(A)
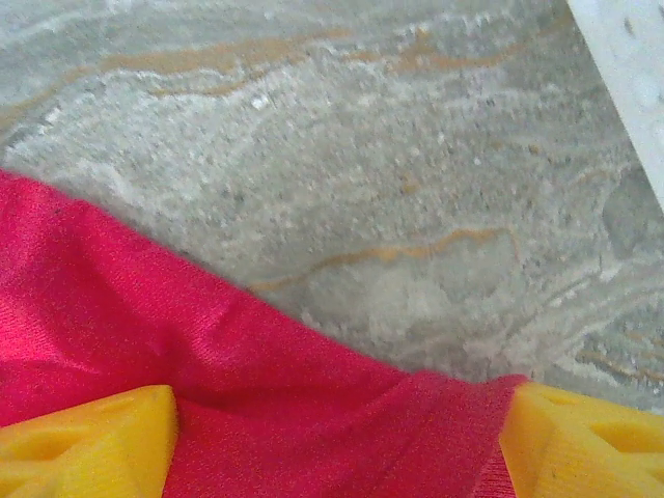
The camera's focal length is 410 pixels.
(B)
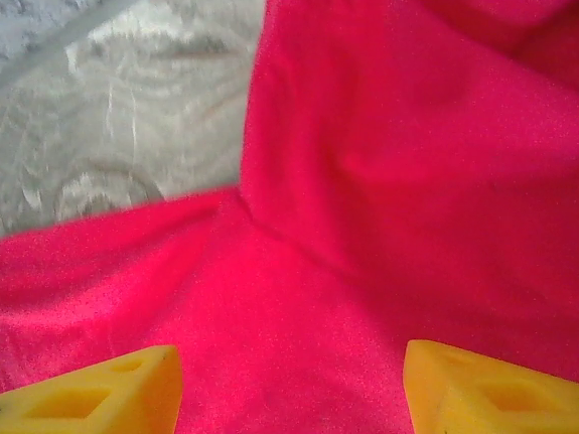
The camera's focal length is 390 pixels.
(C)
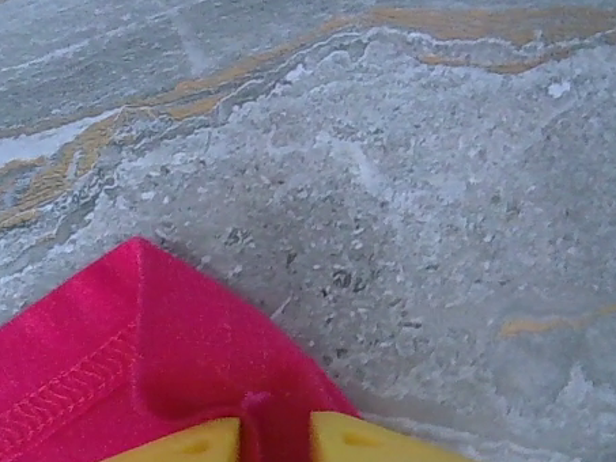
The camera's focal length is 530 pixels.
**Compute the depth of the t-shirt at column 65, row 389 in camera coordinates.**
97mm

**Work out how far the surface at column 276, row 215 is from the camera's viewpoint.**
102mm

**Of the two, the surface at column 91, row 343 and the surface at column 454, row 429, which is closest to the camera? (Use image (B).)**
the surface at column 454, row 429

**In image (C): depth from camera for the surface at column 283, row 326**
102mm

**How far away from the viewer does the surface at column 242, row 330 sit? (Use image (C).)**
94mm

